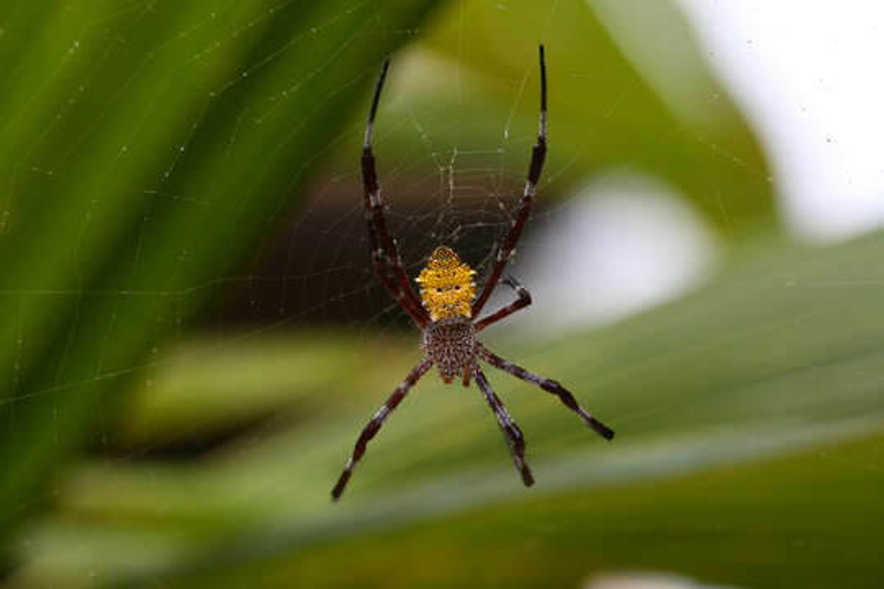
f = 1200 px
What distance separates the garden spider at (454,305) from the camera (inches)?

5.9 inches

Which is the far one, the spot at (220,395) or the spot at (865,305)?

the spot at (220,395)

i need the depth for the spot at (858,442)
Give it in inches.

3.7 inches

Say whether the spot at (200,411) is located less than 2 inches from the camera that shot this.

no

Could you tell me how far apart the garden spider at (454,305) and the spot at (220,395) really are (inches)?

1.2 inches

